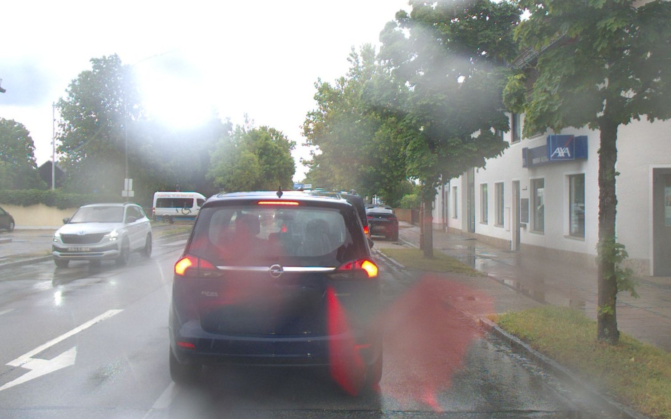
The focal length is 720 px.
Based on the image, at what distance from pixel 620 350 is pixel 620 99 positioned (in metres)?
2.36

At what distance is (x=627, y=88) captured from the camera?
21.7ft

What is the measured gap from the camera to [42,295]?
12391 mm

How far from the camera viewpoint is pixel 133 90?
47.9 m

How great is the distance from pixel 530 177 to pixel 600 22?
16785 mm

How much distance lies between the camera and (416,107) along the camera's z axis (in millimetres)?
18736

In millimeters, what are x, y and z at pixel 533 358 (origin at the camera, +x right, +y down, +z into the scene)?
(2074, 1491, 7525)

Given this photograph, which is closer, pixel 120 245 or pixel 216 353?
pixel 216 353

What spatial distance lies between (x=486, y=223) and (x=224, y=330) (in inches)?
1017

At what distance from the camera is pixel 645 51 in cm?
689

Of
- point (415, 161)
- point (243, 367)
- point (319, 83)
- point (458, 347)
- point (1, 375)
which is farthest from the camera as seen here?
point (319, 83)

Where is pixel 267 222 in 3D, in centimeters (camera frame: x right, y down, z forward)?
(-52, 9, 547)

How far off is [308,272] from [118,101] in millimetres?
45062

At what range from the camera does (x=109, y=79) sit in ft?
153

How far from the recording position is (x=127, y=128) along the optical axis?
143 ft

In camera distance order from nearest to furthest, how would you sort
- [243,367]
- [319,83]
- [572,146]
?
1. [243,367]
2. [572,146]
3. [319,83]

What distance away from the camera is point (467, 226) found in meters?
36.0

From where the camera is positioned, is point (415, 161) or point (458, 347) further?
point (415, 161)

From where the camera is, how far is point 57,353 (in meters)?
7.46

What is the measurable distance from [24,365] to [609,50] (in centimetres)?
642

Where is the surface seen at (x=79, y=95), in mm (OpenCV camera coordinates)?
(-16792, -7143, 46896)

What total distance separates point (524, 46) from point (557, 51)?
1.35 ft

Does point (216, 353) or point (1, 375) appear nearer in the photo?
point (216, 353)
